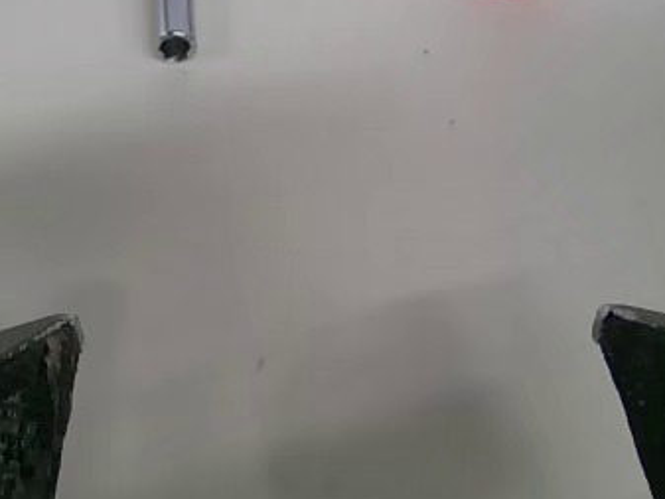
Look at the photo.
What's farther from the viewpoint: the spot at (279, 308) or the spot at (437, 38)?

The spot at (437, 38).

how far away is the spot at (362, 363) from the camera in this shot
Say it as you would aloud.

Thirteen centimetres.

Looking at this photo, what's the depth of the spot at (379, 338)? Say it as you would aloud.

Thirteen centimetres.

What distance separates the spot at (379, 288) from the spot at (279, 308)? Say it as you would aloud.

Two centimetres.

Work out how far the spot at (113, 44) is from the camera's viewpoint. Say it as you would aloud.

Fifteen centimetres.

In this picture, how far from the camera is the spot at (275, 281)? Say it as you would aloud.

Thirteen centimetres.

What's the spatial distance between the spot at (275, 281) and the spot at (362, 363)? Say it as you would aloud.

Two centimetres.

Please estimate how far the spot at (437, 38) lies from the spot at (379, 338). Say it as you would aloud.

Seven centimetres.

